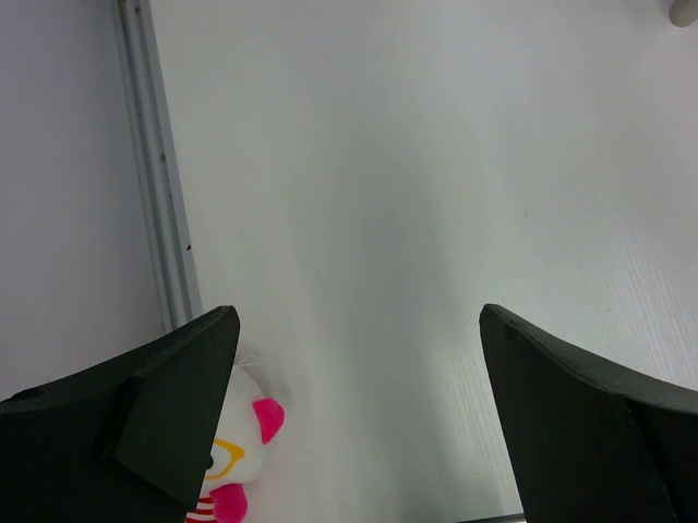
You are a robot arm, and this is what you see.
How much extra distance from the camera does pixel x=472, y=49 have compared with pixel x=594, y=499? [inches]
About 13.9 inches.
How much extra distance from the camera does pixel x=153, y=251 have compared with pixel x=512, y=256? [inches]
About 4.0 inches.
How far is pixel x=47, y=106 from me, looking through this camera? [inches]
About 16.3 inches from the camera.
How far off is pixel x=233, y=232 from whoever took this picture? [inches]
Depth: 18.2 inches.
